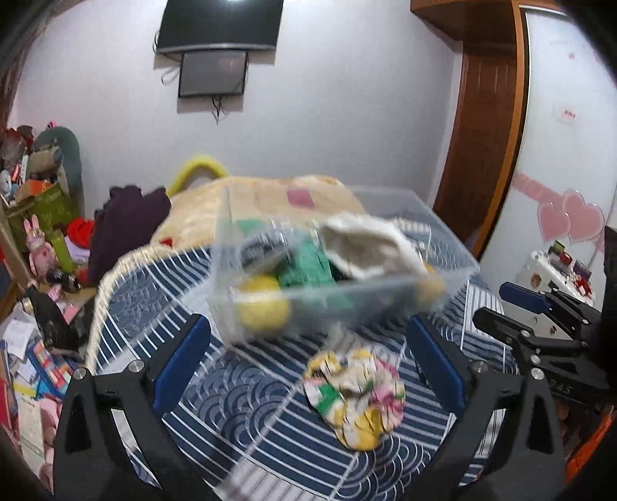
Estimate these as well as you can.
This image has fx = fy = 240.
**Question:** Quick one: pixel [426, 177] nearer the lens than the floral cloth seen at [355, 397]?
**Answer:** no

**Question:** Along the viewing direction, how far away is the dark purple cloth seen at [127, 224]?
**Answer:** 54 cm

**Question:** Estimate the camera's range to the wooden door seen at [486, 127].
**Answer:** 139 cm

**Question:** How far would I have to move to get from the floral cloth seen at [355, 397] to the wooden door seen at [486, 127] in a straight line?
**Answer:** 224 cm

**Question:** What's nearer the camera in this picture, the white cloth seen at [366, 247] or pixel [211, 191]?
**Answer:** the white cloth seen at [366, 247]

**Question:** Depth reading at the blue patterned bedspread seen at [239, 401]?
**Answer:** 16 cm

**Question:** Find the distance between the beige blanket seen at [262, 197] and the camera.
**Answer:** 27 cm

